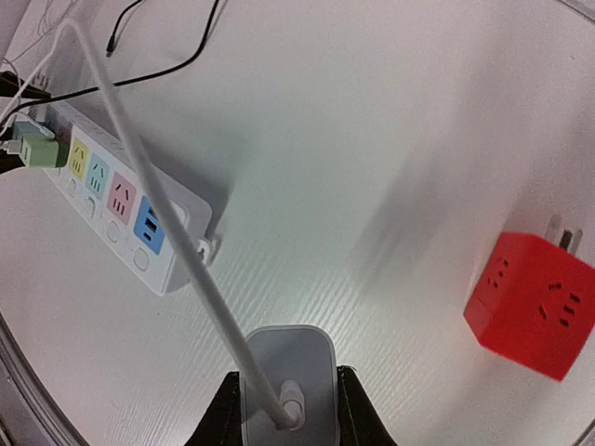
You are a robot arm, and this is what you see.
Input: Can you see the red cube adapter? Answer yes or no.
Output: yes
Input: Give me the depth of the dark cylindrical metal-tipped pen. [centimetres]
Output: not in the image
